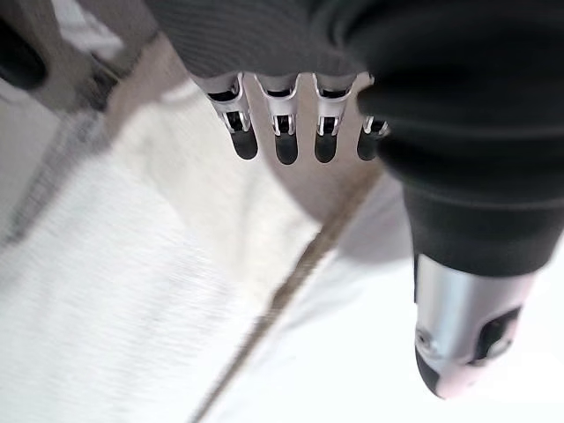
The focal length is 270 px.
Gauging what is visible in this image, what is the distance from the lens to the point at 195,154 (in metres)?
0.334

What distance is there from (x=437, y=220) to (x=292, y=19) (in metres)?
0.059

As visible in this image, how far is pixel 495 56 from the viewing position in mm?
45

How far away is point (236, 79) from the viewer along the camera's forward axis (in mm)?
124

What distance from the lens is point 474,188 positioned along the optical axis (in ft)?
0.188

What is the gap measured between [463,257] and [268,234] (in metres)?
0.246

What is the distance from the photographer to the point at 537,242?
0.213 ft

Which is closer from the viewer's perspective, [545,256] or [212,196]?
[545,256]

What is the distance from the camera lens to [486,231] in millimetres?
63

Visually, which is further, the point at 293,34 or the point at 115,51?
the point at 115,51

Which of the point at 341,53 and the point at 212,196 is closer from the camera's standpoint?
the point at 341,53

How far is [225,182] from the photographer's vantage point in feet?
1.061

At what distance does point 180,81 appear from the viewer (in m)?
0.329

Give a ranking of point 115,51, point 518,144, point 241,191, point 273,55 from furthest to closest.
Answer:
1. point 115,51
2. point 241,191
3. point 273,55
4. point 518,144

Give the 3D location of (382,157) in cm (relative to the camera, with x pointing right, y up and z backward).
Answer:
(2.5, 1.9, -7.4)

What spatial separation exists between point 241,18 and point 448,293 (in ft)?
0.297

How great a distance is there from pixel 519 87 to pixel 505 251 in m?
0.037

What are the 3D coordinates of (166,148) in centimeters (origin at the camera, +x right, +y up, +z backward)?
(-15.4, 10.0, -34.9)

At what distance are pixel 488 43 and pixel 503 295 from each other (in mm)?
60

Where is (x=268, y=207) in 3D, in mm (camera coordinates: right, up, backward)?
(-22, 22, -306)

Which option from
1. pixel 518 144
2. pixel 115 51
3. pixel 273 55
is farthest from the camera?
pixel 115 51

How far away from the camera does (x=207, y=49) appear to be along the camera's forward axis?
8.3cm

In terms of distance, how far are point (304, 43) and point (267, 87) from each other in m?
0.072
